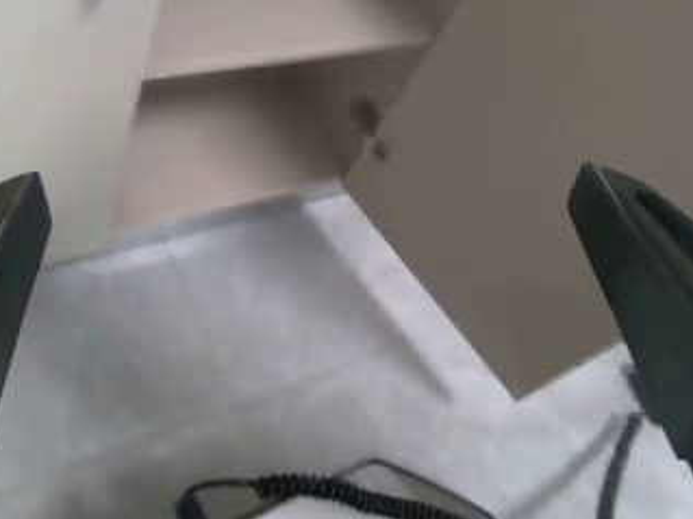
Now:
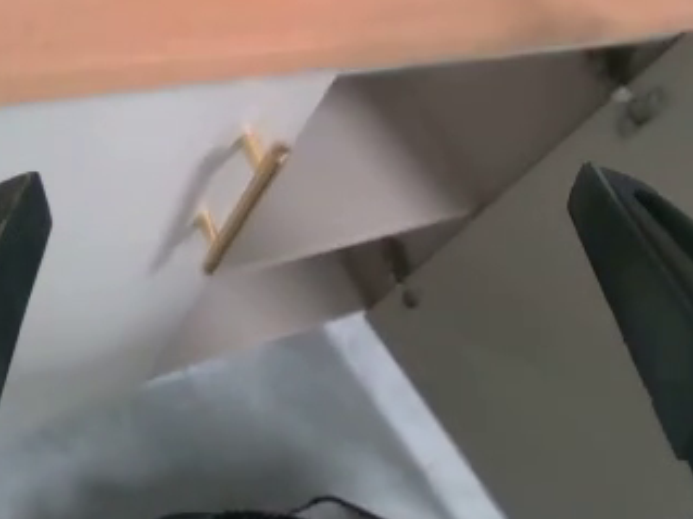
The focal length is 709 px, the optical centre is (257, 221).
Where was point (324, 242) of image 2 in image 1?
[267, 50]
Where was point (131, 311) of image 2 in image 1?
[77, 80]
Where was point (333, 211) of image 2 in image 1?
[285, 25]
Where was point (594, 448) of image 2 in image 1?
[563, 262]
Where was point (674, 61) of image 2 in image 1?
out of view
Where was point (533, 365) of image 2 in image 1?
[499, 187]
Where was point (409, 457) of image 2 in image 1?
[397, 329]
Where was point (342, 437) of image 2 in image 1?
[328, 309]
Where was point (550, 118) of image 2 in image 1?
out of view
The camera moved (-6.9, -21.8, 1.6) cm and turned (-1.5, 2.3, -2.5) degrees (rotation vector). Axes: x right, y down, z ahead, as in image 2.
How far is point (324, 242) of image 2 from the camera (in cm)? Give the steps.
Same point in image 1: (267, 50)
Lens distortion: small
Corrected for the turn = (267, 50) rotated by (1.5, -2.3, 2.5) degrees = (246, 30)
Disparity in y = 30 − 242 = -212 px
Pixels from centre = 30 − 221 = -191 px
Depth = (focal length × move down − pixels from centre × move ahead) ÷ disparity = (709 × (-21.8) − (-191) × 1.6) ÷ (-212) = (-15456.2 − (-305.6)) ÷ (-212) = -15150.6 ÷ (-212) = 71.5 cm
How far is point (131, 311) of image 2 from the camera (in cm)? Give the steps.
Same point in image 1: (77, 80)
Lens distortion: small
Corrected for the turn = (77, 80) rotated by (1.5, -2.3, 2.5) degrees = (52, 50)
Disparity in y = 50 − 311 = -261 px
Pixels from centre = 50 − 221 = -171 px
Depth = (focal length × move down − pixels from centre × move ahead) ÷ disparity = (709 × (-21.8) − (-171) × 1.6) ÷ (-261) = (-15456.2 − (-273.6)) ÷ (-261) = -15182.6 ÷ (-261) = 58.2 cm
